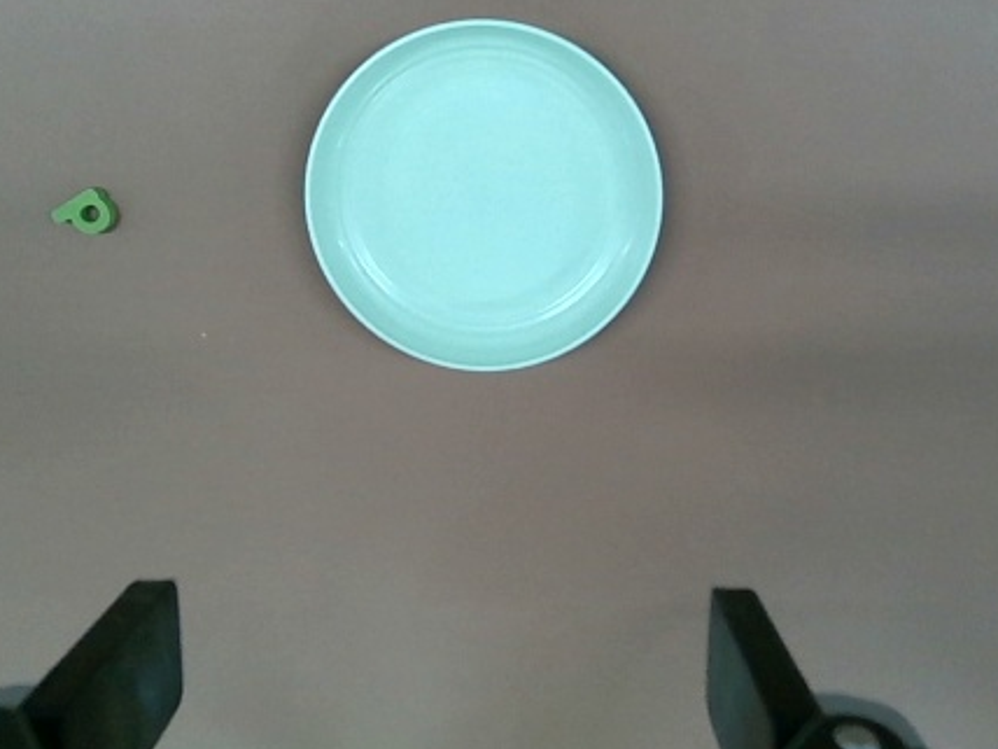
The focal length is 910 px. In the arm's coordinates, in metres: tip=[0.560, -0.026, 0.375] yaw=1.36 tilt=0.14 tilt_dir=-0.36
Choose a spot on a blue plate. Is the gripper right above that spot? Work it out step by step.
Blue plate: at (483, 183)
Where the gripper would land: (499, 220)
Gap right in the image: about -0.009 m
Gap up in the image: about 0.022 m
Image right, in the arm's axes = (cos(yaw), sin(yaw)) = (cos(1.36), sin(1.36)) = (0.209, 0.978)
Image up, in the arm's axes = (-sin(yaw), cos(yaw)) = (-0.978, 0.209)
Move = gap right * image right + gap up * image up = -0.009 * (0.209, 0.978) + 0.022 * (-0.978, 0.209) = (-0.023, -0.004) m
Goal = tip + move = (0.560, -0.026) + (-0.023, -0.004) = (0.537, -0.030) m
Length of the move = sqrt((-0.023)^2 + (-0.004)^2) = 0.023 m
Lined up (within 0.02 m)? 0.023 >= 0.02, so no
